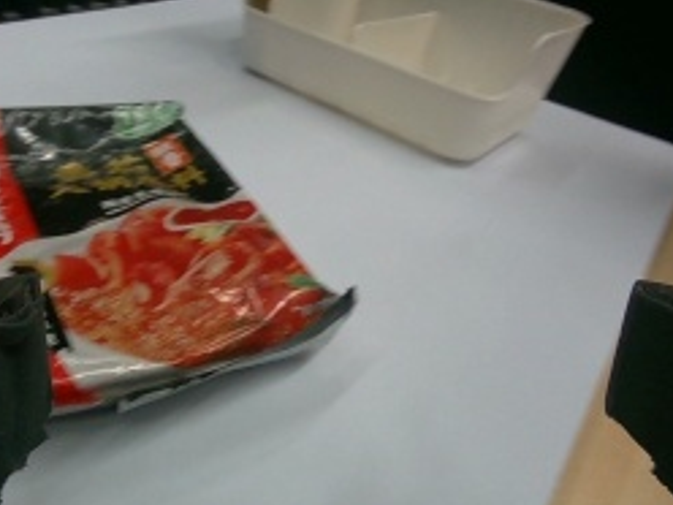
**camera to the spot at <636, 471> longer than camera to the spot at <289, 23>? Yes or no?**
No

**How far from the spot at <289, 23> is the spot at <636, 471>? In centimetres, please.**
35.4 cm

**What's the z-distance of the spot at <500, 405> from the camera? In centimetres, please.**
24.5 cm

**How far from the spot at <500, 405> is the spot at <234, 112>? In centimetres, please.**
27.5 cm

